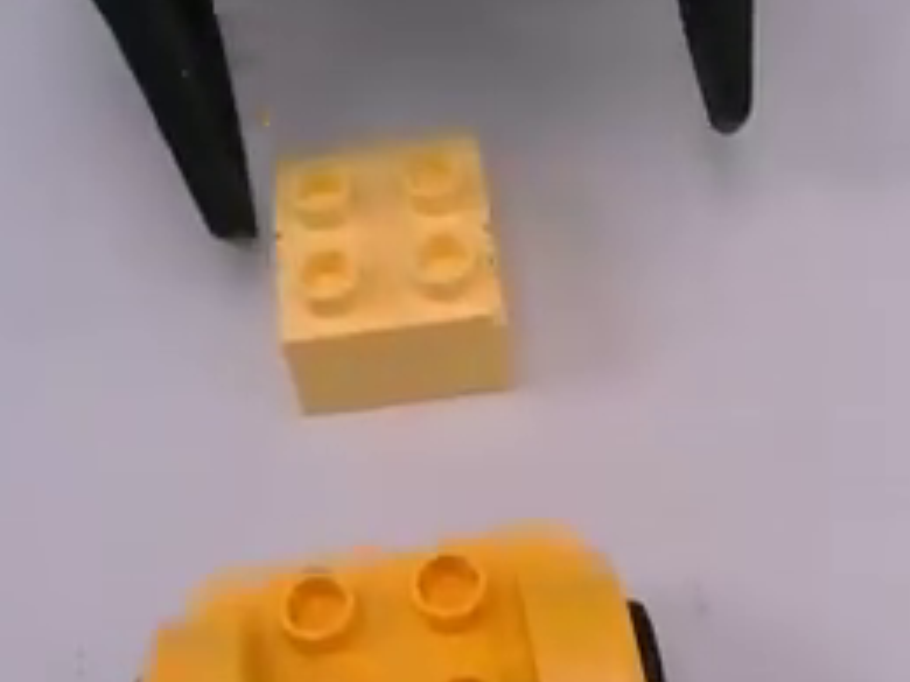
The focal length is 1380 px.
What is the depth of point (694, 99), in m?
0.239
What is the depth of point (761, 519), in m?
0.194
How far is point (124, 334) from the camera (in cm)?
21.9
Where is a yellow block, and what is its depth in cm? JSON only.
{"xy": [390, 267], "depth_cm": 19.8}
